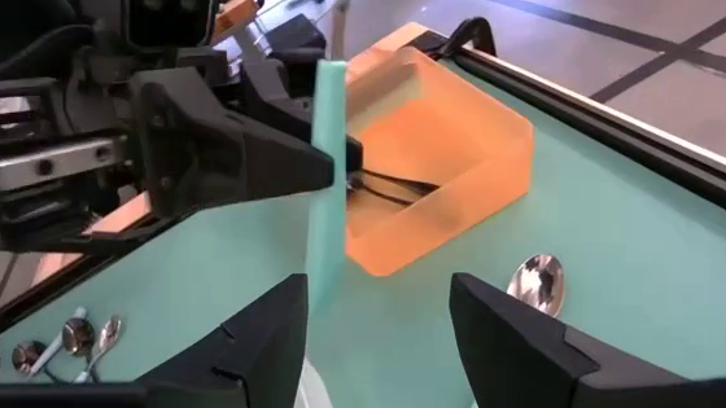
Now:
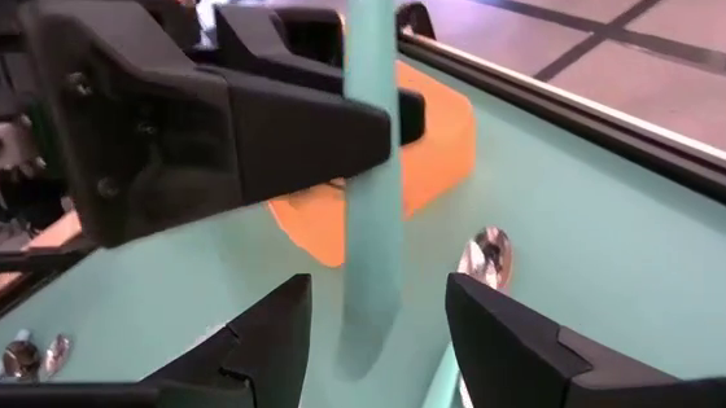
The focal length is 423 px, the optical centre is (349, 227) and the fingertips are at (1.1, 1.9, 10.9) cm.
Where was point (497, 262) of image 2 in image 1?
[549, 291]
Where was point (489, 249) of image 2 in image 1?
[542, 277]
